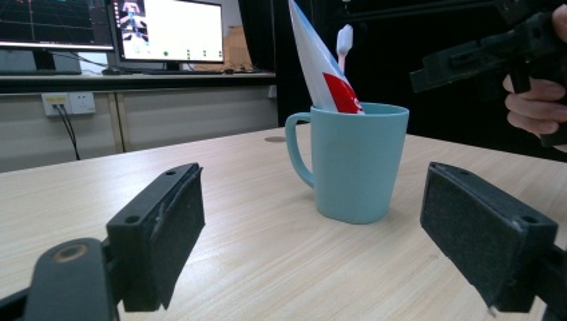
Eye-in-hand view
camera to pixel [125, 185] longer than camera to pixel [347, 207]? Reply YES or NO. YES
Need the camera-distance difference: pixel [94, 118] minus pixel [527, 289]. 1.174 meters
I'd like to know which is nearer the camera: pixel [80, 131] or pixel [198, 68]. pixel [80, 131]
Give me the range from the camera to pixel [347, 201]. 0.263 meters
Pixel [94, 118] is how far from pixel [347, 207]? 1.327 meters
Based on this photo, what's the distance between pixel [347, 201] and pixel [80, 131]? 1.332 meters
